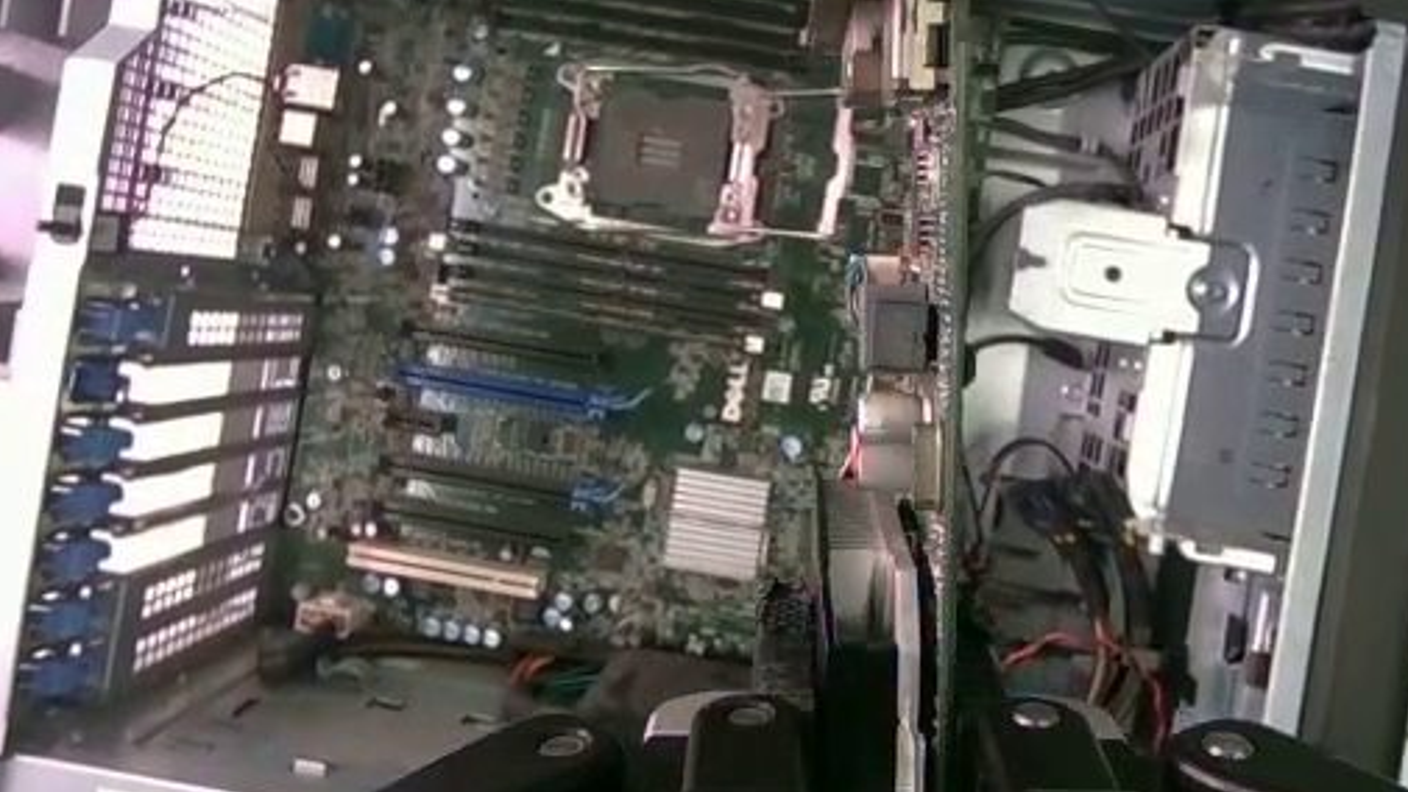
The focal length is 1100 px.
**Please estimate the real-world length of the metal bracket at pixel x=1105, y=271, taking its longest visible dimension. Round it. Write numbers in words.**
Nine centimetres

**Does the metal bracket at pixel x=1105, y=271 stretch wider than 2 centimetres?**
Yep

